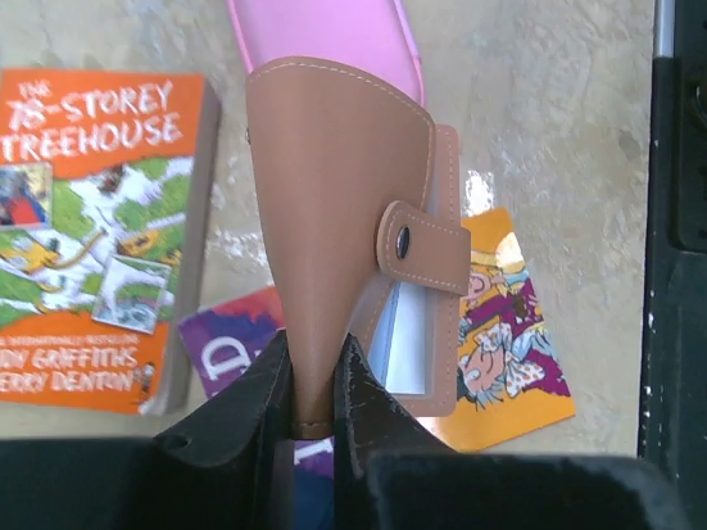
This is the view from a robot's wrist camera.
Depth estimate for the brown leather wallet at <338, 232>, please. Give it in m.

0.128 metres.

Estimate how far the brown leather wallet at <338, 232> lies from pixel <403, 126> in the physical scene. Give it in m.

0.045 metres.

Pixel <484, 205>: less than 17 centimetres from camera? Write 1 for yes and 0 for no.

0

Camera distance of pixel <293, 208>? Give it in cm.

12.9 centimetres.

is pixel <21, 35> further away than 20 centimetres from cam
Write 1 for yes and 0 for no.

1

